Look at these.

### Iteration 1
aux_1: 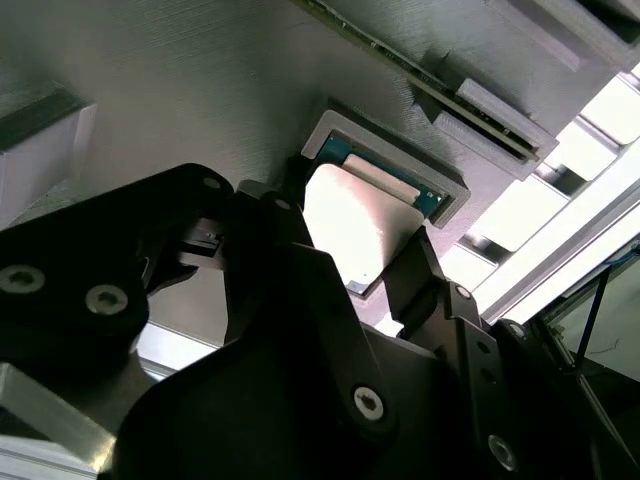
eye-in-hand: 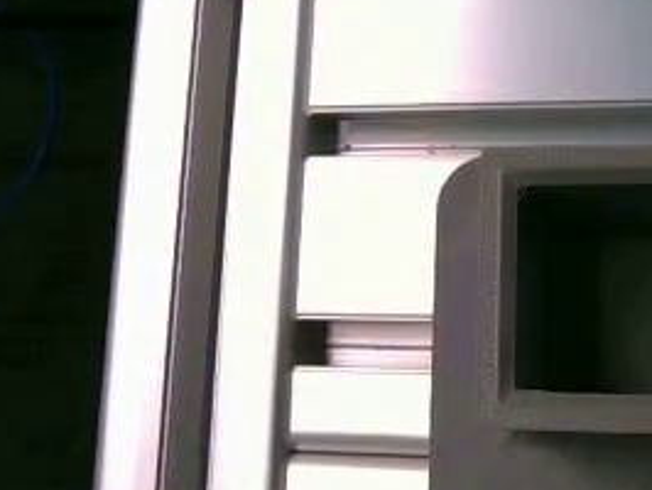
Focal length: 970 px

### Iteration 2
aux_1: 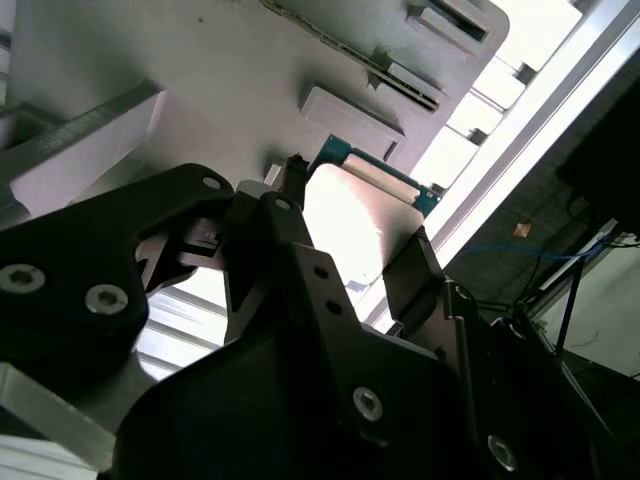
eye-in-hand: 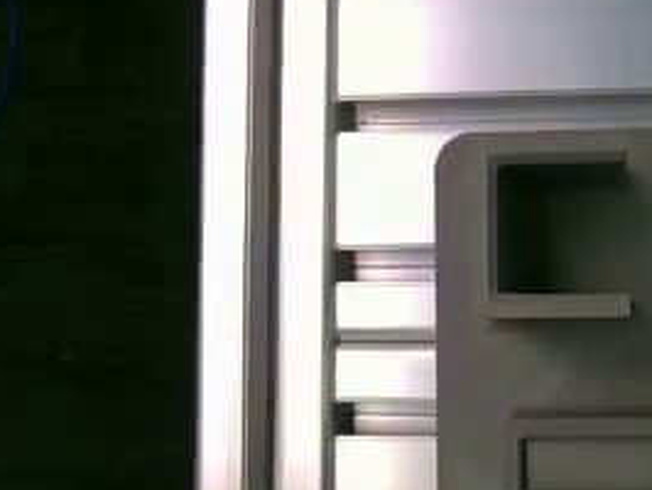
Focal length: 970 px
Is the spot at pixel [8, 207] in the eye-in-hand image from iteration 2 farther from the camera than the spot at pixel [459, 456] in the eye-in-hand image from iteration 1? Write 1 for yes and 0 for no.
1

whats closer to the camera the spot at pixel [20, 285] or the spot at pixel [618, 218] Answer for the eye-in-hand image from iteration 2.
the spot at pixel [618, 218]

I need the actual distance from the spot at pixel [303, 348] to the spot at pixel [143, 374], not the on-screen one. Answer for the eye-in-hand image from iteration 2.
roughly 851 millimeters

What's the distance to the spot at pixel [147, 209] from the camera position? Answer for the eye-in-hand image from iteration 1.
roughly 186 millimeters

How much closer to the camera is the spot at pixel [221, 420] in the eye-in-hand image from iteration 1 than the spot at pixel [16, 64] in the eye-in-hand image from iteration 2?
968 millimeters

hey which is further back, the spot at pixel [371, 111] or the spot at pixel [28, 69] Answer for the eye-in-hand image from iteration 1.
the spot at pixel [28, 69]

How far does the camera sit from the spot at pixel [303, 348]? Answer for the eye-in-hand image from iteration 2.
roughly 255 millimeters

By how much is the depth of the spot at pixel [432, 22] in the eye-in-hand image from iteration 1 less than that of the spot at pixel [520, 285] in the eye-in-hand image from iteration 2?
47 millimeters

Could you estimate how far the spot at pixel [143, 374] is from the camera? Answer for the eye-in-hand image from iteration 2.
roughly 1078 millimeters

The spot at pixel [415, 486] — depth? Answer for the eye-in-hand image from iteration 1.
roughly 165 millimeters

